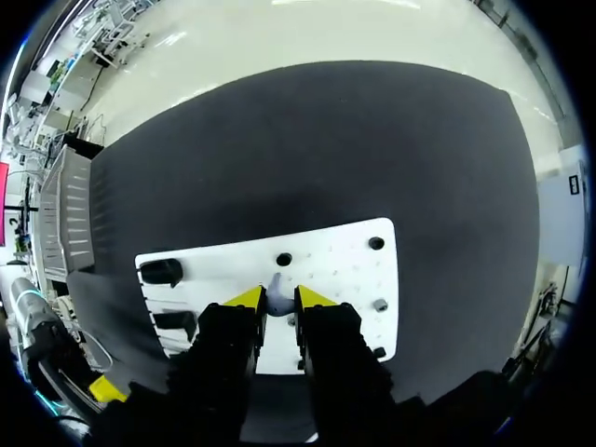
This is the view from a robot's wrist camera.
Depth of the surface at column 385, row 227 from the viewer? 6.2 in
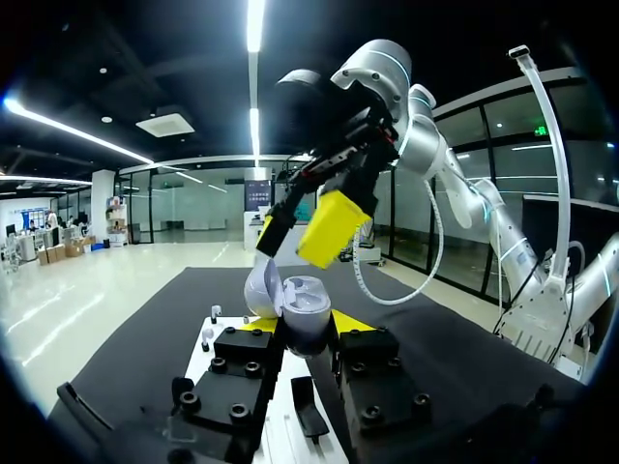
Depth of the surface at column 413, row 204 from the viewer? 117.7 in
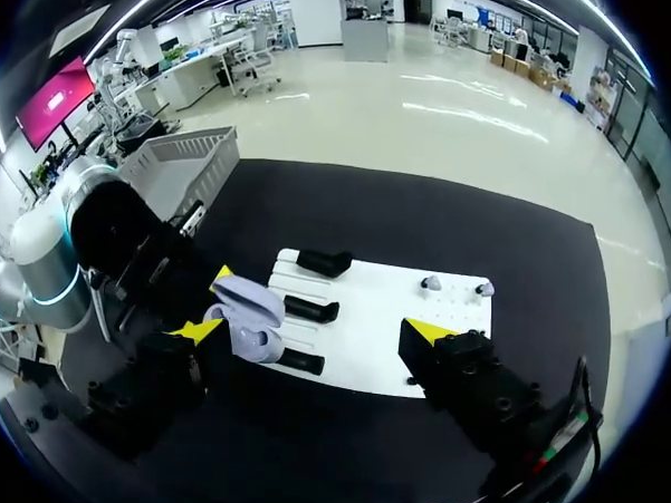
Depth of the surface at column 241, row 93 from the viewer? 94.3 in
